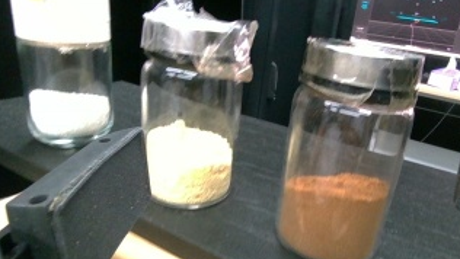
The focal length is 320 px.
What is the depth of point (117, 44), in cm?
134.4
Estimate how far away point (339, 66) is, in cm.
13.0
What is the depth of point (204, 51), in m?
0.161
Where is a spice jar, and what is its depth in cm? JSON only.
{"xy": [354, 98], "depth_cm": 13.1}
